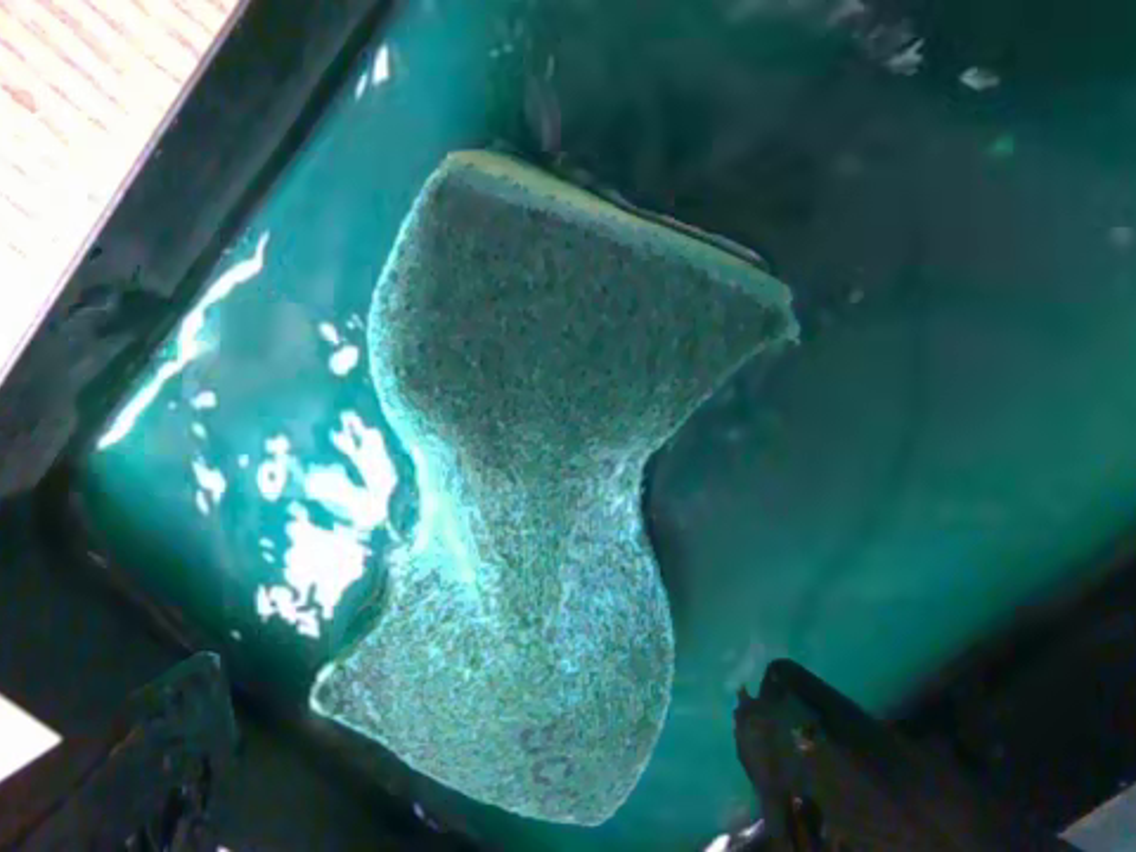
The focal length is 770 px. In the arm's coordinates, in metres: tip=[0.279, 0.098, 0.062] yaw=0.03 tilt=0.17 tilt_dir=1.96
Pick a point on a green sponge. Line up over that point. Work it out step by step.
Green sponge: at (566, 318)
Going straight down, the gripper lands at: (501, 535)
Error right in the picture: about 0.010 m
Error up in the picture: about 0.041 m
Picture right, in the arm's axes = (cos(yaw), sin(yaw)) = (cos(0.03), sin(0.03)) = (1.000, 0.030)
Picture up, in the arm's axes = (-sin(yaw), cos(yaw)) = (-0.030, 1.000)
Move = error right * picture right + error up * picture up = 0.010 * (1.000, 0.030) + 0.041 * (-0.030, 1.000) = (0.009, 0.041) m
Goal = tip + move = (0.279, 0.098) + (0.009, 0.041) = (0.288, 0.139) m
Distance to move = sqrt(0.009^2 + 0.041^2) = 0.042 m
Lined up to begin with (within 0.02 m)? 0.042 >= 0.02, so no
